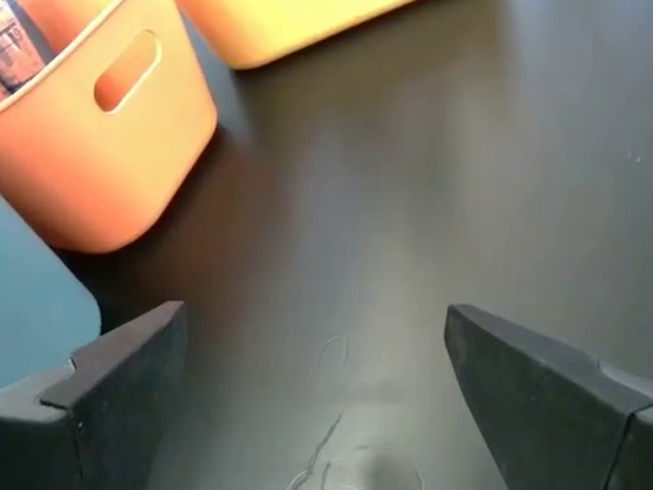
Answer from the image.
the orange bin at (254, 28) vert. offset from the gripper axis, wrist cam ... 10 centimeters up.
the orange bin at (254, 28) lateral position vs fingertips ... 3 centimeters left.
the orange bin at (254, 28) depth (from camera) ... 35 centimeters.
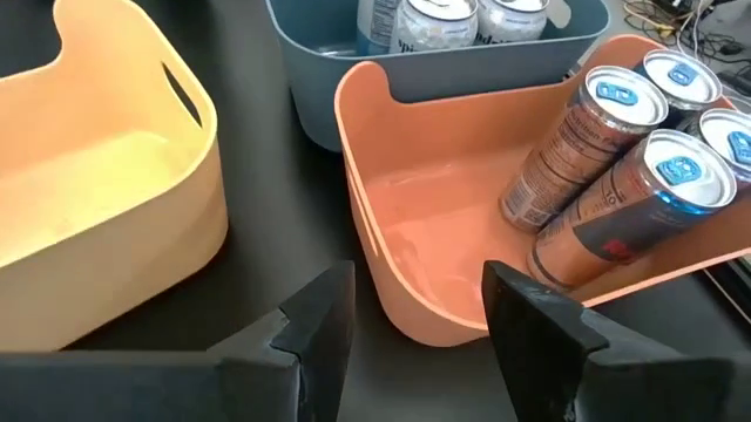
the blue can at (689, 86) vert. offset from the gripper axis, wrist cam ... 5 centimeters up.
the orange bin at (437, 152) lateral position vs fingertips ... 4 centimeters right.
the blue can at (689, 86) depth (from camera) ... 25 centimeters.
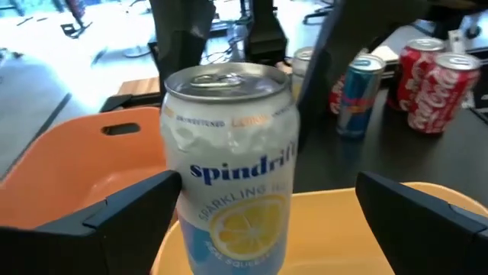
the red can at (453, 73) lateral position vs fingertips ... 28 centimeters right.
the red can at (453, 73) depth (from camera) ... 35 centimeters.
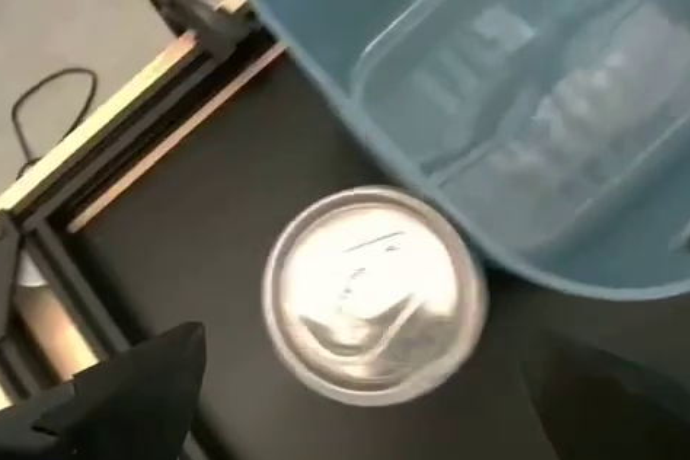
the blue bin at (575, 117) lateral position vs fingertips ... 12 centimeters right.
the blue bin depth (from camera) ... 24 centimeters.
